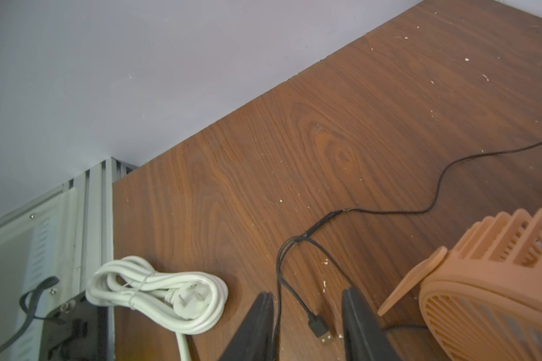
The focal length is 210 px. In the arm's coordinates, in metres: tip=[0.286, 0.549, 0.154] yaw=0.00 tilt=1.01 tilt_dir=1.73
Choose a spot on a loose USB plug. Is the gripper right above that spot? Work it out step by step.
Loose USB plug: at (321, 332)
Spot straight below the gripper: (327, 308)
Error right in the picture ≈ -0.006 m
Error up in the picture ≈ -0.018 m
Picture right, in the arm's axes = (cos(yaw), sin(yaw)) = (cos(0.00), sin(0.00)) = (1.000, 0.000)
Picture up, in the arm's axes = (-sin(yaw), cos(yaw)) = (0.000, 1.000)
Move = error right × picture right + error up × picture up = -0.006 × (1.000, 0.000) + (-0.018) × (0.000, 1.000) = (-0.006, -0.018) m
New position = tip + move = (0.286, 0.549) + (-0.006, -0.018) = (0.280, 0.531) m
Distance to move = √((-0.006)² + (-0.018)²) = 0.019 m
Lined up (within 0.02 m)? 0.019 < 0.02, so yes
